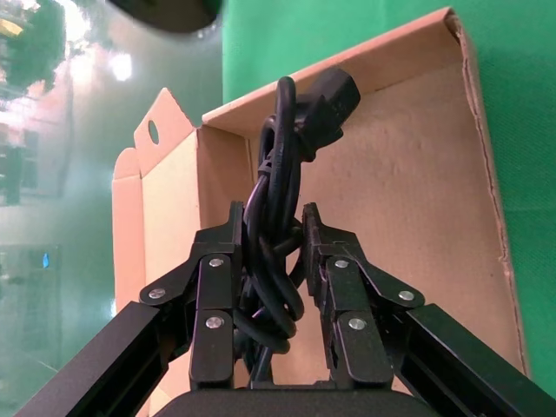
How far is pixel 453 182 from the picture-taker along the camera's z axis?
224 mm

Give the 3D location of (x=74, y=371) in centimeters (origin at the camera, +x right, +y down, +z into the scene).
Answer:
(-4.5, 3.6, 8.0)

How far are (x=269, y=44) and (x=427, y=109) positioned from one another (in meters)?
0.142

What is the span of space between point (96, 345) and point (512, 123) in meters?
0.224

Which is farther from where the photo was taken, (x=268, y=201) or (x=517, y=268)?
(x=517, y=268)

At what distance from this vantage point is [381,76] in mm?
233

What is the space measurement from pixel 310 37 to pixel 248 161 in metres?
0.103

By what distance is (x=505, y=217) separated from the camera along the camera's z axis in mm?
212

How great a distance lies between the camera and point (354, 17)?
0.266m

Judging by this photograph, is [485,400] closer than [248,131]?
Yes

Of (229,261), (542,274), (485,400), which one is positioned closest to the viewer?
(485,400)

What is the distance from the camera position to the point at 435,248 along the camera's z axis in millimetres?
230

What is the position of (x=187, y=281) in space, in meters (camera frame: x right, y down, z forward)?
(-0.028, 0.022, 0.113)

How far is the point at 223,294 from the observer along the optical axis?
104 mm

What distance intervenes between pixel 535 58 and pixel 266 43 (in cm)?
18.6

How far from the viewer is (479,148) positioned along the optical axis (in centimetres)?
21.7

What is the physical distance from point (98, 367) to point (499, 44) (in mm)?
245

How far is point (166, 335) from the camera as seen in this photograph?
0.105 m

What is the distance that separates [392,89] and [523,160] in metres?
0.085

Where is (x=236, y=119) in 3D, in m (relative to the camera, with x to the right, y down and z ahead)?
(-0.030, -0.063, 0.266)

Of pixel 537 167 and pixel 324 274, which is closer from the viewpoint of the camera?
pixel 324 274

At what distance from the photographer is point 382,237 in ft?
0.813

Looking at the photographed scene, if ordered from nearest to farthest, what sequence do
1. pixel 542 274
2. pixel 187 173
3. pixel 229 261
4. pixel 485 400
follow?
pixel 485 400 < pixel 229 261 < pixel 542 274 < pixel 187 173
